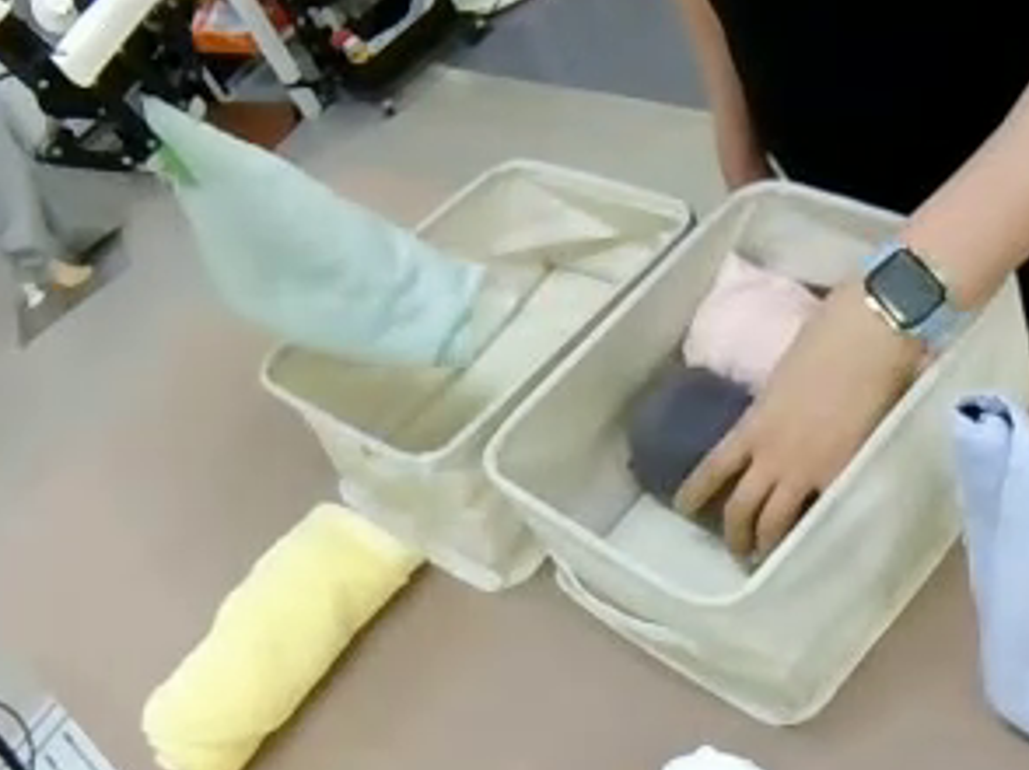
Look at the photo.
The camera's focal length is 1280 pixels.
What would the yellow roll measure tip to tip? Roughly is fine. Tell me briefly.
22 centimetres.
